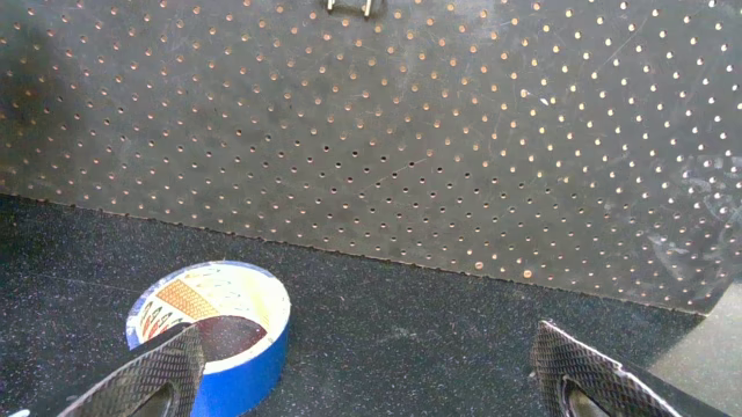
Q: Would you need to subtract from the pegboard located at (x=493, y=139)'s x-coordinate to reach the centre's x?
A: yes
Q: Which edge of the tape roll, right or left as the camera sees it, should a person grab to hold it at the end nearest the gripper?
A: right
